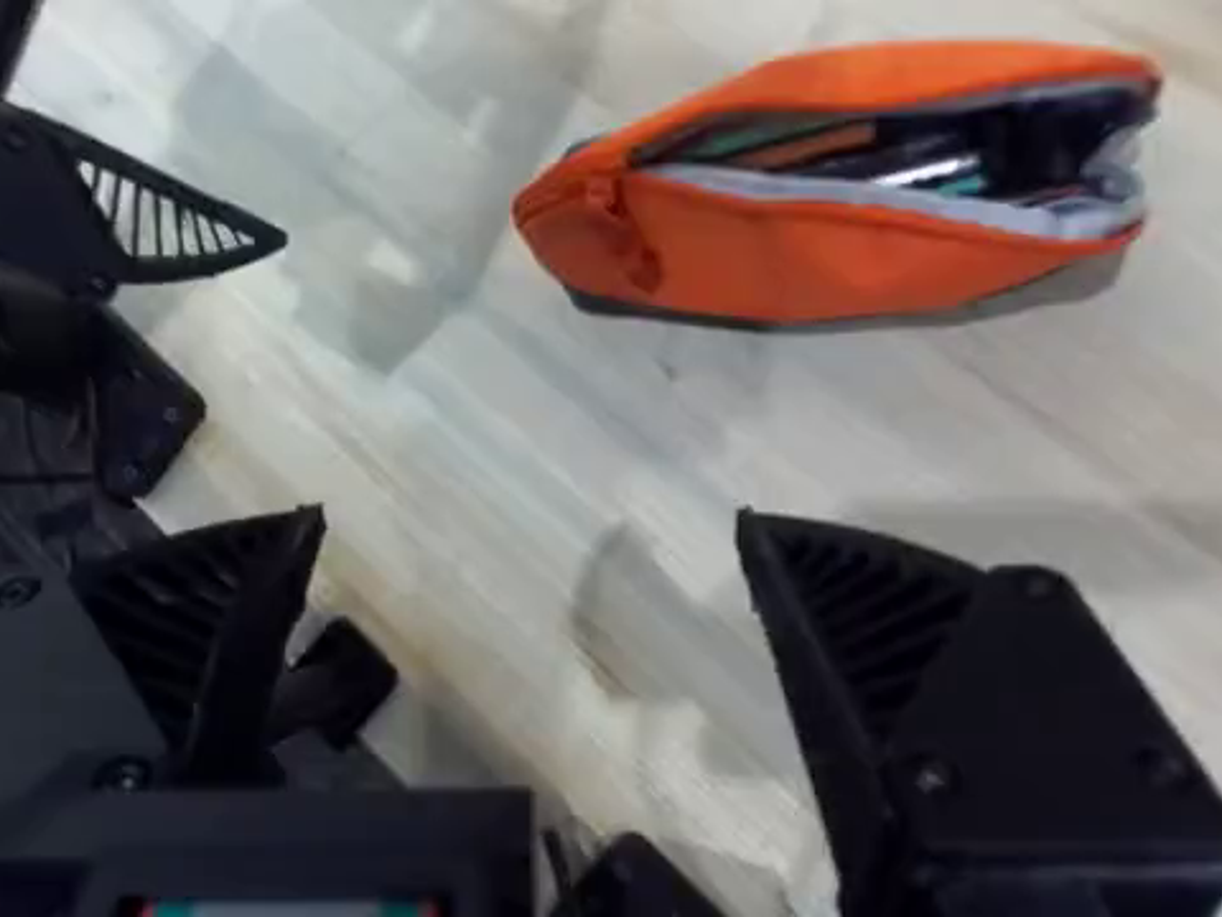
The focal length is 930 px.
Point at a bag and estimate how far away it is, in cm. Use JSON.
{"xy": [843, 189], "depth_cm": 32.0}
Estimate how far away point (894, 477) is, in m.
0.391
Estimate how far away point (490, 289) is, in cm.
44.7
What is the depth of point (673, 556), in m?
0.420
